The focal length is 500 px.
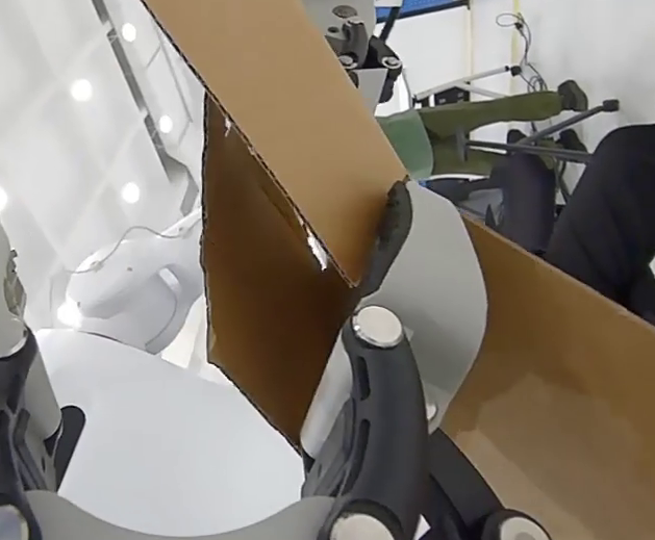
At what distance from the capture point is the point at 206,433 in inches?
14.92

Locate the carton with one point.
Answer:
(623, 460)

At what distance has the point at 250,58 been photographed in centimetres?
11.3

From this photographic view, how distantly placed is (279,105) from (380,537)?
90 mm

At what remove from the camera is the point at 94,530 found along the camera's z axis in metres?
0.06

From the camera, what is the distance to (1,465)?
6.3 centimetres

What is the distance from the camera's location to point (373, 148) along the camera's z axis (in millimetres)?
134

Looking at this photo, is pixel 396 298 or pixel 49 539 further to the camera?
pixel 396 298

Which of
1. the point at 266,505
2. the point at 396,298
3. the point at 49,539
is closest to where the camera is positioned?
the point at 49,539

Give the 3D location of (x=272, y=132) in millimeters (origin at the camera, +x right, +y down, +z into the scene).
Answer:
(-14, -32, 117)

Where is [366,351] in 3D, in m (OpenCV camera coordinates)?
(0.005, 0.014, 0.089)

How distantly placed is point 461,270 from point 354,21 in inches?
6.67

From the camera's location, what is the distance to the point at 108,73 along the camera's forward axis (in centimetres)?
449.2

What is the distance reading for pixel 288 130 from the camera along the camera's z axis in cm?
12.0

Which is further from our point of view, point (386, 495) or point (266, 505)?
point (266, 505)

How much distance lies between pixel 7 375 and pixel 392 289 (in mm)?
71

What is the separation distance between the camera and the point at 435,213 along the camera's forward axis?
11.6cm

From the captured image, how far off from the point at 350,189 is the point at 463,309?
4.4 centimetres
